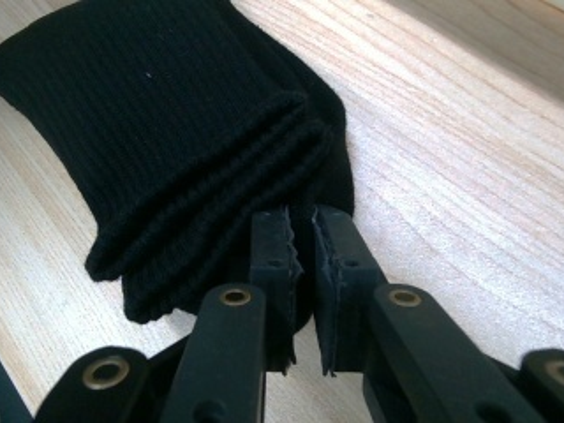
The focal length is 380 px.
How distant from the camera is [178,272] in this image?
0.099 metres

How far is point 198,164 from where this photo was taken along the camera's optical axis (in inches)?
4.08

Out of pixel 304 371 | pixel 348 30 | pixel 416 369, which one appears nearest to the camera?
pixel 416 369

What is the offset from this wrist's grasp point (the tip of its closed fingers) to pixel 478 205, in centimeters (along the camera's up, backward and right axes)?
(0.8, -0.3, 5.4)

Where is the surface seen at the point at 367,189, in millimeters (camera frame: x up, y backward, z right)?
(7, -124, 27)

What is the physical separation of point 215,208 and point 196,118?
33 millimetres

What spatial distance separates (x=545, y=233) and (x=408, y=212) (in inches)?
1.46

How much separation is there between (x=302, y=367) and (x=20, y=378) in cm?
10.9

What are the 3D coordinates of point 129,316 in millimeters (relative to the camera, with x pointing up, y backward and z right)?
(-28, -100, -41)

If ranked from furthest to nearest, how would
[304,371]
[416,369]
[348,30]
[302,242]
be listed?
1. [348,30]
2. [304,371]
3. [302,242]
4. [416,369]

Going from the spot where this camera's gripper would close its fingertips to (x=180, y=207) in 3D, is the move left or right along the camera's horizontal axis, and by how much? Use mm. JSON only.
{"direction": "left", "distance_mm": 31}

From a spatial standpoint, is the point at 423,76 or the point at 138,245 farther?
the point at 423,76

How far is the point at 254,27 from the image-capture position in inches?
5.18

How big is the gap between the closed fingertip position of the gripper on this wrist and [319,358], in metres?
0.039

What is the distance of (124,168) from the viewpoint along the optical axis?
0.116 meters

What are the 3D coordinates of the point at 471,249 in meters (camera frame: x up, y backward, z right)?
(-0.011, -0.114, 0.055)

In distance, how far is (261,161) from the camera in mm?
102

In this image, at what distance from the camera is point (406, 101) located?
127 millimetres

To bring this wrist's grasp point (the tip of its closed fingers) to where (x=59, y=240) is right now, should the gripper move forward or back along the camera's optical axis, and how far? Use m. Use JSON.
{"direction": "forward", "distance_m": 0.036}

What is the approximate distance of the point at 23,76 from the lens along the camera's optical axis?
0.138 m

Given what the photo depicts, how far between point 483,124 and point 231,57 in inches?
3.20

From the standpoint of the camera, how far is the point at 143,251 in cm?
10.2

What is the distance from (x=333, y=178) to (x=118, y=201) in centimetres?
6.3

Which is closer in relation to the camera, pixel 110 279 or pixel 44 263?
pixel 110 279

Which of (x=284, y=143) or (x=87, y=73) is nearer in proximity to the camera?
(x=284, y=143)

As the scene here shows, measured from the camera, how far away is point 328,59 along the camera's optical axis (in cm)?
13.7

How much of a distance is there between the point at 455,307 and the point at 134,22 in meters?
0.142
